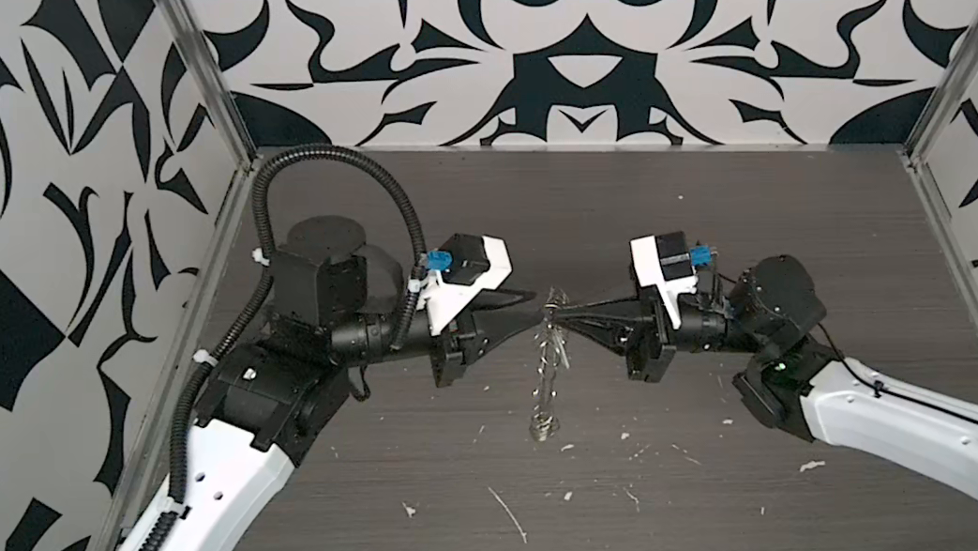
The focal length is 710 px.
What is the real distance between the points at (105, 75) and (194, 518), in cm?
68.0
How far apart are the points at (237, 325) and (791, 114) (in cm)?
99.4
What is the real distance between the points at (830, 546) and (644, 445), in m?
0.240
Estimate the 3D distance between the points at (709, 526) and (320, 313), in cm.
56.6
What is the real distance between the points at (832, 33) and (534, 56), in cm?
46.5
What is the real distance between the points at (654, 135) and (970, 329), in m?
0.572
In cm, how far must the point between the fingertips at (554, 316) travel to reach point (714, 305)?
14.5
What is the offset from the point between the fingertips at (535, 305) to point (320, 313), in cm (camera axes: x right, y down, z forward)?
-15.4, -0.9, -12.8
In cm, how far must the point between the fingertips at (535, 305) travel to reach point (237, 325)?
24.8
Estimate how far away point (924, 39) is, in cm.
111.1
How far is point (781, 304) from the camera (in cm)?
58.6
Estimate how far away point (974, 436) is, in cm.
49.9
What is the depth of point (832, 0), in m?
1.052
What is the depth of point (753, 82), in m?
1.183
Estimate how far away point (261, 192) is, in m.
0.474
